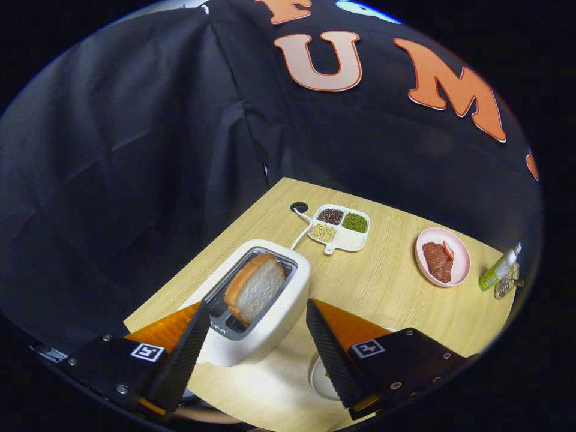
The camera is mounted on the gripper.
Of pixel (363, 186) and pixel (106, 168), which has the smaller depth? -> pixel (106, 168)
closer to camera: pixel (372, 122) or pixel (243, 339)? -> pixel (243, 339)
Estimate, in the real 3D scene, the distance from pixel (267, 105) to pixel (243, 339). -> around 90 cm
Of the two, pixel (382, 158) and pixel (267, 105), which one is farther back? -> pixel (267, 105)
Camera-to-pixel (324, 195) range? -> around 65 cm
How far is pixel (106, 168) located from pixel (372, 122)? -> around 86 cm
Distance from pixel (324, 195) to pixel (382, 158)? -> around 26 cm
